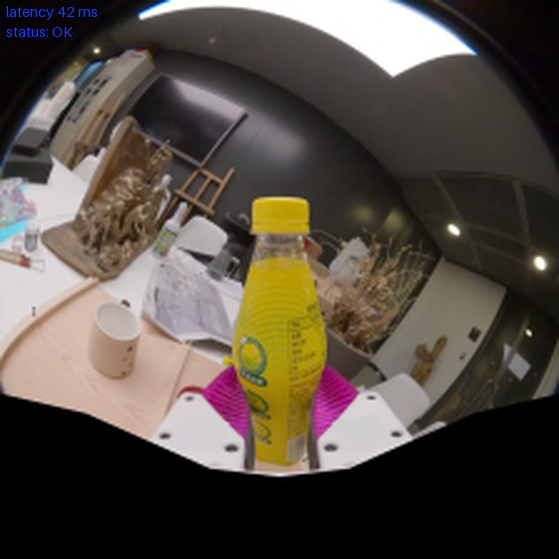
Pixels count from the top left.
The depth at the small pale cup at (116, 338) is 0.23 m.
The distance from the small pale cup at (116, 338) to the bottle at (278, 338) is 0.26 m.
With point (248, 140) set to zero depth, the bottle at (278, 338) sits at -2.05 m.
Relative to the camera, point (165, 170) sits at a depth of 2.04 m.
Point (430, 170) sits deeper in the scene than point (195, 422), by 1.77 m.
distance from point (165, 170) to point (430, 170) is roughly 3.08 m
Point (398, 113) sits 1.37 m from the camera.
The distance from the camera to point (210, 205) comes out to 2.24 m.
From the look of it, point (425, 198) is 2.44 m from the camera.
